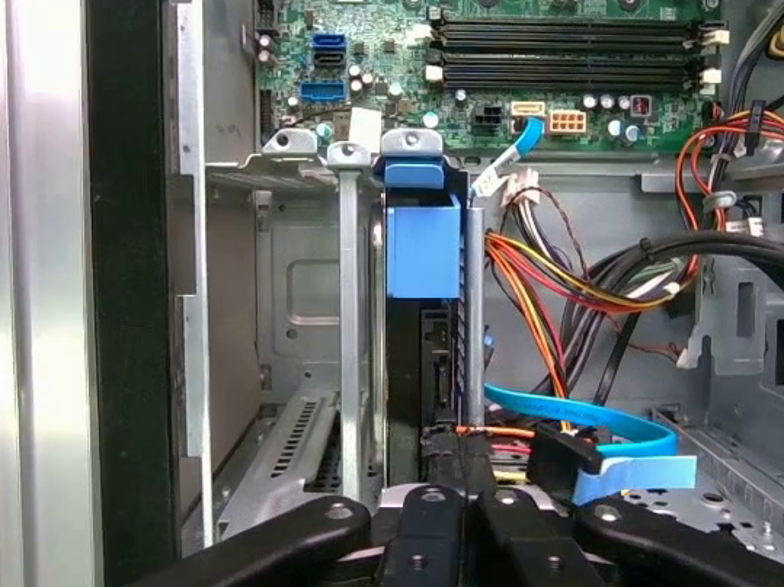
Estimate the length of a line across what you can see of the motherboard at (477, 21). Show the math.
True span ≈ 23.6 cm
Opposite edges: (258, 21), (719, 21)
Span in pixels = 719 − 258 = 461 px
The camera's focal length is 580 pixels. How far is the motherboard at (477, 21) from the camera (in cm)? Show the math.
Depth = focal length × true span ÷ span in pixels = 580 × 23.6 ÷ 461 = 29.7 cm
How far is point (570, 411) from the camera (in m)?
0.210
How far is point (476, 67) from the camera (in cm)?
29.5
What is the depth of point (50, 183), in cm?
31.3
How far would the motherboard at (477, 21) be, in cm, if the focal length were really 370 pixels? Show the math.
Depth = focal length × true span ÷ span in pixels = 370 × 23.6 ÷ 461 = 18.9 cm
